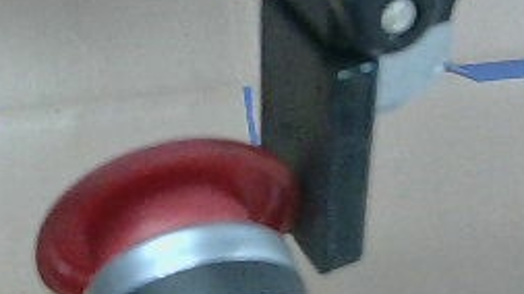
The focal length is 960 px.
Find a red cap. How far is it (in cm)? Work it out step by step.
Position in the image: (160, 189)
Edges: (36, 250), (283, 167)
Span in pixels = √((283 - 36)² + (250 - 167)²) = 261 px
Physical span ≈ 3.8 cm
Distance = focal length · physical span / span in pixels = 960 · 3.8 / 261 = 14.0 cm
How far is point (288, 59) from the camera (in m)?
0.138
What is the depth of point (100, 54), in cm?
49.9
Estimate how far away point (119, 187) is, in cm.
13.4
